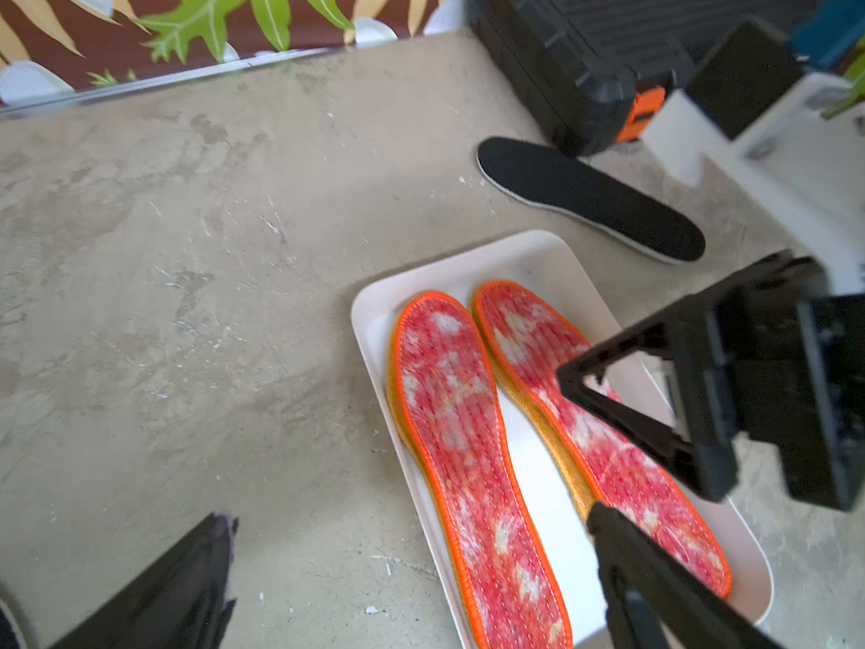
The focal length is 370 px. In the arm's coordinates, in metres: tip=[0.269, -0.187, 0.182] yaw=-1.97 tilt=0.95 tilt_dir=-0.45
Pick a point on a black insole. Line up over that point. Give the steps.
Black insole: at (589, 196)
Spot straight below the gripper: (401, 530)
Error right in the picture ≈ 0.185 m
Error up in the picture ≈ 0.283 m
Picture right, in the arm's axes = (cos(yaw), sin(yaw)) = (cos(-1.97), sin(-1.97)) = (-0.389, -0.921)
Picture up, in the arm's axes = (-sin(yaw), cos(yaw)) = (0.921, -0.389)
Move = error right × picture right + error up × picture up = 0.185 × (-0.389, -0.921) + 0.283 × (0.921, -0.389) = (0.189, -0.280) m
New position = tip + move = (0.269, -0.187) + (0.189, -0.280) = (0.458, -0.467) m
Length of the move = √(0.189² + (-0.280)²) = 0.338 m
Already lined up (within 0.02 m)? 0.338 ≥ 0.02, so no
